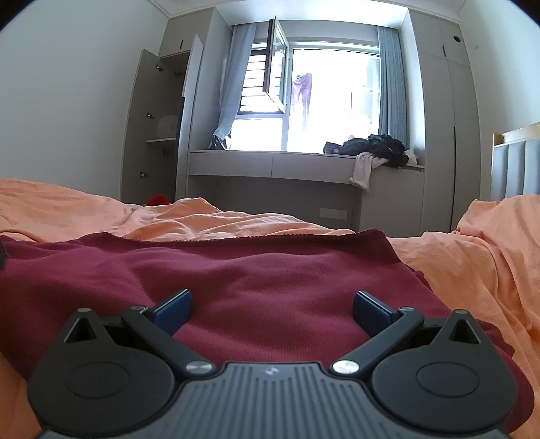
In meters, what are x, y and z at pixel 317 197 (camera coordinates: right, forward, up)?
(0.389, 2.166, 0.321)

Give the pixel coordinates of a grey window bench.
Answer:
(270, 165)

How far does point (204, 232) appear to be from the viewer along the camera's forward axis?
50.9cm

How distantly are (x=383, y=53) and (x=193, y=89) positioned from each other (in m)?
1.790

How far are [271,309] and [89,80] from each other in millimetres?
2034

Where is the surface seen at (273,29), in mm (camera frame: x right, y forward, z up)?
(-2, 1627, 1762)

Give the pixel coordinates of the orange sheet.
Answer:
[473, 242]

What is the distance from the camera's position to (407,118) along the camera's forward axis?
71.76 inches

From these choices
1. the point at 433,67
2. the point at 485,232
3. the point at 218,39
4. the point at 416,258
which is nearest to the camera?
the point at 416,258

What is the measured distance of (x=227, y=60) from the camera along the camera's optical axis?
2071 mm

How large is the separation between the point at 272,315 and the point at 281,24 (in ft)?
9.398

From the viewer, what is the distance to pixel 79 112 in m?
1.189

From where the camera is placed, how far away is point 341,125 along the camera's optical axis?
234.4 cm

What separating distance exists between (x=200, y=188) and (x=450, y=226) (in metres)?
2.021

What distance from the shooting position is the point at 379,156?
1543mm

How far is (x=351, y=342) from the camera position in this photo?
11.3 cm

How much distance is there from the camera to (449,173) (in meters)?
1.457

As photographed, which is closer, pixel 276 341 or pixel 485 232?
pixel 276 341

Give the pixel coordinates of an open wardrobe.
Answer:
(158, 128)

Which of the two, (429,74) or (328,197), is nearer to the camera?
(429,74)
